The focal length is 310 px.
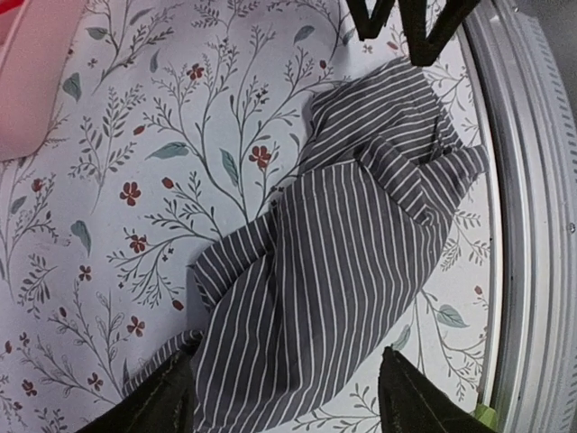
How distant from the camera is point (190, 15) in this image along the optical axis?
8.81 inches

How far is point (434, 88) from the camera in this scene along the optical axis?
22.7 cm

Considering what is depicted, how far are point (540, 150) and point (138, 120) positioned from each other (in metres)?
0.36

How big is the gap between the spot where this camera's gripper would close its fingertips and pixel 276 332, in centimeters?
5.8

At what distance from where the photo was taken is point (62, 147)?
19.9 centimetres

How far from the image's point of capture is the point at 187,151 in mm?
205

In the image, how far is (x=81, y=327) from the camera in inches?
7.11

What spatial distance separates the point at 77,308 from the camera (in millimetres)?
183

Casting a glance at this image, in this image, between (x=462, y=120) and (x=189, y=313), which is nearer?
(x=189, y=313)

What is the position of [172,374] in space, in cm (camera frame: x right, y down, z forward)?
(-3.2, 4.6, 7.6)

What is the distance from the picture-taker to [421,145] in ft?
0.70

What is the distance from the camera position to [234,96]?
0.21 meters

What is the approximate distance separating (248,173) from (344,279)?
96 millimetres

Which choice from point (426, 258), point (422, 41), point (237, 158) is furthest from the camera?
point (237, 158)

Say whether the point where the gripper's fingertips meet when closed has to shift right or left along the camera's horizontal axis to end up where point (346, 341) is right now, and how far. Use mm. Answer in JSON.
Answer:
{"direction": "right", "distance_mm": 31}

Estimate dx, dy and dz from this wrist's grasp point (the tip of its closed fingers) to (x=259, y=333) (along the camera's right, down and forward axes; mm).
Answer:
(-14, 12, 60)

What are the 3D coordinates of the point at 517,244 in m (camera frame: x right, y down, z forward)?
(0.204, 0.028, 0.216)

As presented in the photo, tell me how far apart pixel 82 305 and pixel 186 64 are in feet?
0.66

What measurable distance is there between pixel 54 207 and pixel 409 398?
0.827 ft

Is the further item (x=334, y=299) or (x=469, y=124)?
(x=469, y=124)

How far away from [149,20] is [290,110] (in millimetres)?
161

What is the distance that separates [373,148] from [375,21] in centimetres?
10.1

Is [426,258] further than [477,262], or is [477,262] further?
[477,262]

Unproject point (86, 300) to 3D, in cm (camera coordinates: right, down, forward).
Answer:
(-14.5, 6.4, 18.4)

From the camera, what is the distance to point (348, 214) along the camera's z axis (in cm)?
17.6

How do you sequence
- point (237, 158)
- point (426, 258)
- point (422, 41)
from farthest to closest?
point (237, 158) → point (426, 258) → point (422, 41)

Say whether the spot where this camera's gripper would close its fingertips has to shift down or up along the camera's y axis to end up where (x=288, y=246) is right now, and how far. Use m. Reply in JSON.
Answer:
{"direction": "up", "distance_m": 0.032}
